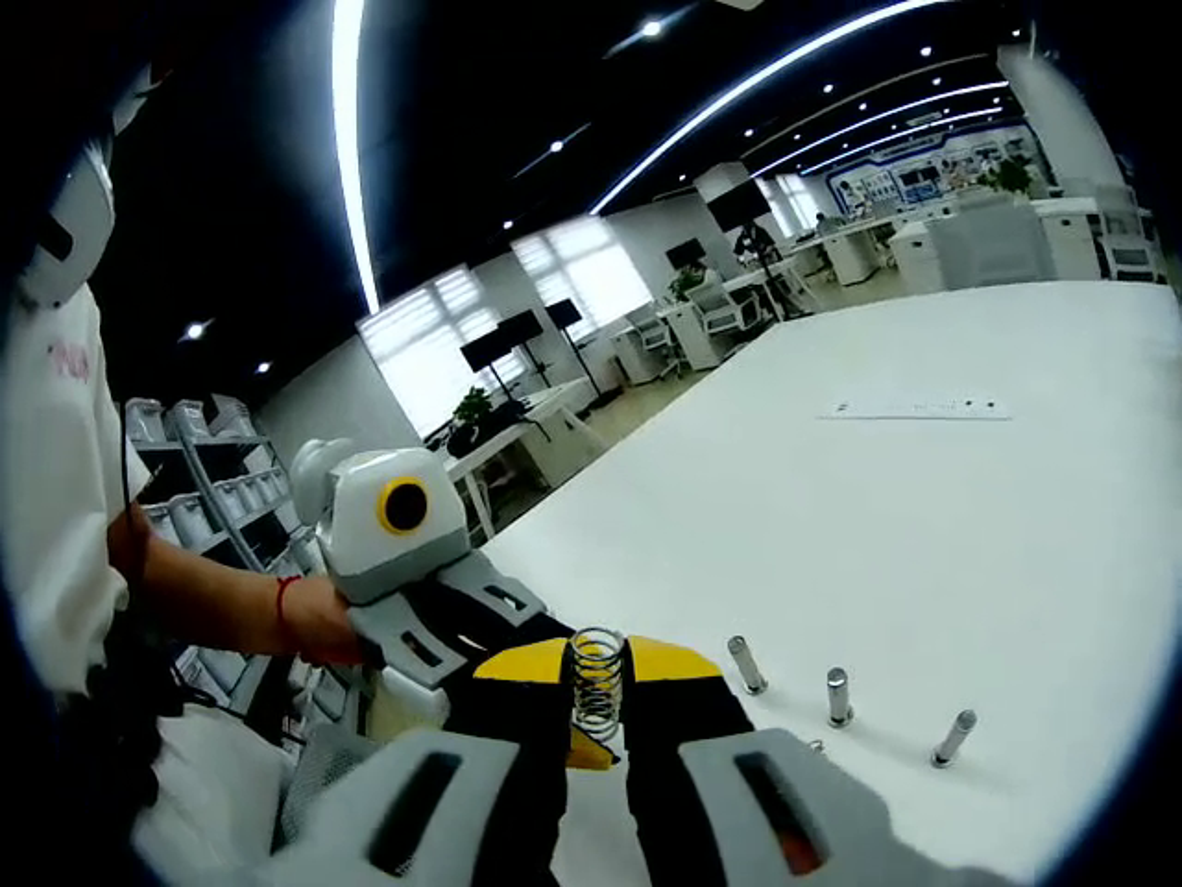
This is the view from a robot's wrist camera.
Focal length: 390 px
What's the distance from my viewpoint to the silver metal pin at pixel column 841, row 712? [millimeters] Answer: 162
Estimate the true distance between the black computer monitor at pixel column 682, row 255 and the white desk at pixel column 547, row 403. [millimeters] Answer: 4431
